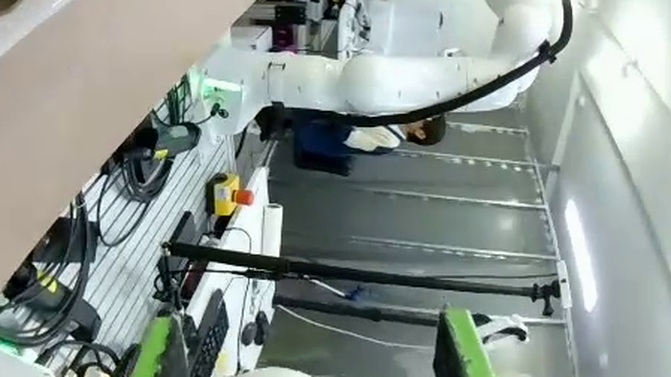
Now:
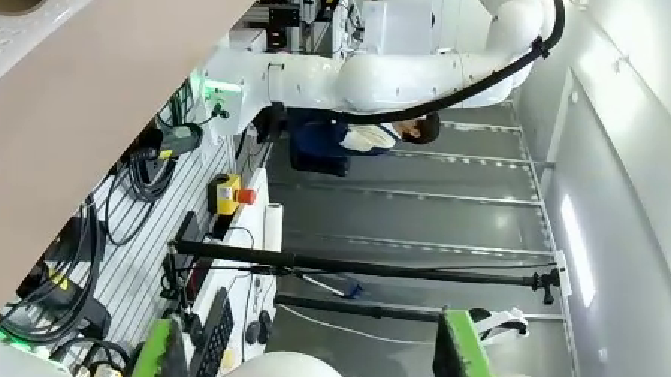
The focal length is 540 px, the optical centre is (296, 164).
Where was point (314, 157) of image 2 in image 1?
[318, 156]
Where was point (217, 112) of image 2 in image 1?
[216, 112]
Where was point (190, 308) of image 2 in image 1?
[184, 310]
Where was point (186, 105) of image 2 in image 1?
[184, 104]
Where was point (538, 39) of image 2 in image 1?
[545, 43]
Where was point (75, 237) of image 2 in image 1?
[65, 238]
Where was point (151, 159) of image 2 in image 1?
[146, 159]
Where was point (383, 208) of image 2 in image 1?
[386, 208]
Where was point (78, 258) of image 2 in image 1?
[68, 259]
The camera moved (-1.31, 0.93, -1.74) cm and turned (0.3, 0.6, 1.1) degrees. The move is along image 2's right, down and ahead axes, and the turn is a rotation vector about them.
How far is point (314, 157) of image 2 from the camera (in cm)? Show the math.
Match in image 1: (318, 156)
Lens distortion: small
Corrected for the turn = (318, 156) rotated by (-0.3, -0.6, -1.1) degrees = (312, 158)
Shift in x = 312 - 314 = -2 px, too small to triangulate
Depth: about 351.5 cm
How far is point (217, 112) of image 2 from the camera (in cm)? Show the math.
Match in image 1: (216, 112)
Lens distortion: small
Corrected for the turn = (216, 112) rotated by (-0.3, -0.6, -1.1) degrees = (209, 116)
Shift in x = 209 - 217 = -8 px, too small to triangulate
Depth: about 110.7 cm
